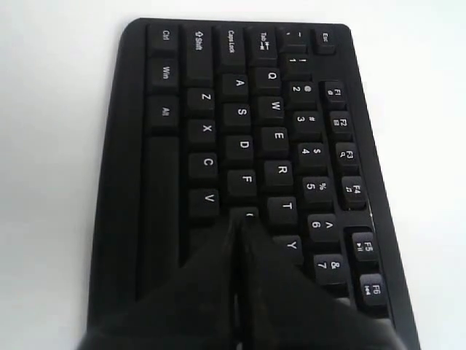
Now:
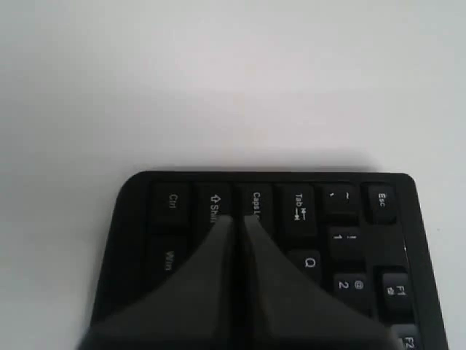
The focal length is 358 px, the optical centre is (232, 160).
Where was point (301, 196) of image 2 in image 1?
[265, 34]
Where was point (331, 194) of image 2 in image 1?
[288, 33]
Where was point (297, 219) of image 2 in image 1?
[262, 48]
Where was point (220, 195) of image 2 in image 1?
[203, 32]
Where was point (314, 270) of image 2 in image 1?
[275, 81]
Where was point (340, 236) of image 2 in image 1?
[294, 59]
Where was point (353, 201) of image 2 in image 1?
[304, 38]
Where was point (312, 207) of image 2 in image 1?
[274, 40]
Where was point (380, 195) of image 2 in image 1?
[324, 34]
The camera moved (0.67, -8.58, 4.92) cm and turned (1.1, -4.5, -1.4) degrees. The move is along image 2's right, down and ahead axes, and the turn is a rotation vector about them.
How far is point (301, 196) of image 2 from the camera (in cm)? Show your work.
Match in image 1: (265, 34)
Lens distortion: small
With the camera's turn undone = (265, 34) rotated by (-1.1, 4.5, 1.4) degrees = (296, 42)
Disparity in y = 42 − 196 = -154 px
Pixels from centre = 42 − 160 = -118 px
Depth = (focal length × move down − pixels from centre × move ahead) / disparity = (358 × (-8.58) − (-118) × 4.92) / (-154) = (-3071.64 − (-580.56)) / (-154) = -2491.08 / (-154) = 16.2 cm
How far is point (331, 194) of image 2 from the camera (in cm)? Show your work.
Match in image 1: (288, 33)
Lens distortion: small
With the camera's turn undone = (288, 33) rotated by (-1.1, 4.5, 1.4) degrees = (320, 41)
Disparity in y = 41 − 194 = -153 px
Pixels from centre = 41 − 160 = -119 px
Depth = (focal length × move down − pixels from centre × move ahead) / disparity = (358 × (-8.58) − (-119) × 4.92) / (-153) = (-3071.64 − (-585.48)) / (-153) = -2486.16 / (-153) = 16.2 cm
